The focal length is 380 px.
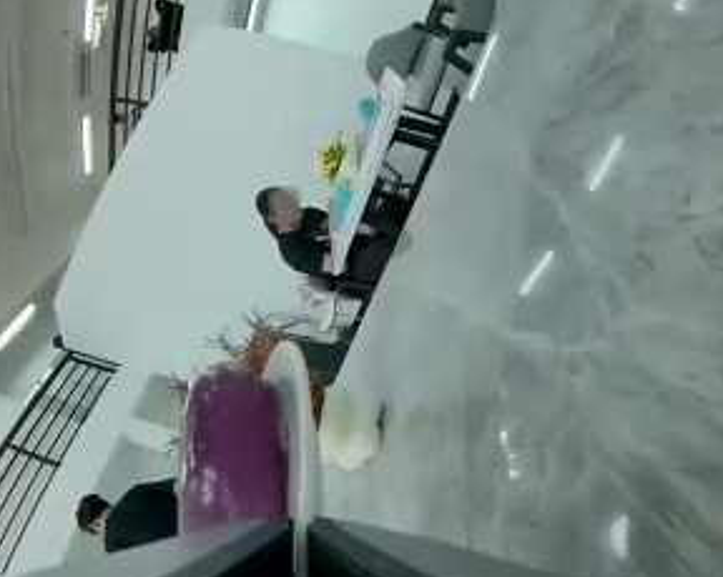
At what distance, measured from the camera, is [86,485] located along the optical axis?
315.3cm

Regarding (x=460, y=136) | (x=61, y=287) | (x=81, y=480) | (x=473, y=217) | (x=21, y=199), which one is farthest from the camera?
(x=21, y=199)

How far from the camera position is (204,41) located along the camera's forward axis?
8.605 ft

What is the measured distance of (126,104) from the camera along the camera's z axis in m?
4.300

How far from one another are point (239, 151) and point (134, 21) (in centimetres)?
298.4

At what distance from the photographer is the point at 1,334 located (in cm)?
422.9

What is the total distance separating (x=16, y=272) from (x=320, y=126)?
6211 mm

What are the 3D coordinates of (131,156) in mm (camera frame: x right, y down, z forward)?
(-2074, -1287, 3091)

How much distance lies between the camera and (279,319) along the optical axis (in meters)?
4.040

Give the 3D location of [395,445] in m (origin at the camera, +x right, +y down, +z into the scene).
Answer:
(0.043, 0.181, 0.419)

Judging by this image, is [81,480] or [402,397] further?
[81,480]

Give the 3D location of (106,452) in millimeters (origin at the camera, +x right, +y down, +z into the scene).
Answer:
(-2958, 1882, 3548)

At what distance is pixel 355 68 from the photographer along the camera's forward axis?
9.050ft

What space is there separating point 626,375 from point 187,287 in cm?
418.4

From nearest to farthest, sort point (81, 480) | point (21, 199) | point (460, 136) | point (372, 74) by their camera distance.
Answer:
point (460, 136), point (372, 74), point (81, 480), point (21, 199)

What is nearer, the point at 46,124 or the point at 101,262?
the point at 101,262

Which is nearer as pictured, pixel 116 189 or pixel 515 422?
pixel 515 422

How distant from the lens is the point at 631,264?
0.189 m

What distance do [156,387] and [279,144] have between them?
3.626 m

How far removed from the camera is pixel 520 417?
237 millimetres

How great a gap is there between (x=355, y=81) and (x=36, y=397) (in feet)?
17.184

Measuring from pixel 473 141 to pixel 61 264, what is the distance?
25.507ft

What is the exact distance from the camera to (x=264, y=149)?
3.081m
